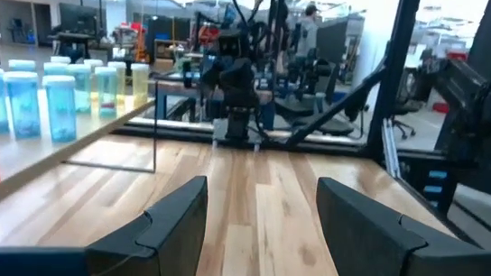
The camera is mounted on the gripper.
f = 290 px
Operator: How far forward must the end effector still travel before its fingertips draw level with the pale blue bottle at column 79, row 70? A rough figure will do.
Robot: Around 28 cm forward.
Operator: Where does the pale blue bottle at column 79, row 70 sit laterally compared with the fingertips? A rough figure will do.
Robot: Probably 22 cm to the left.
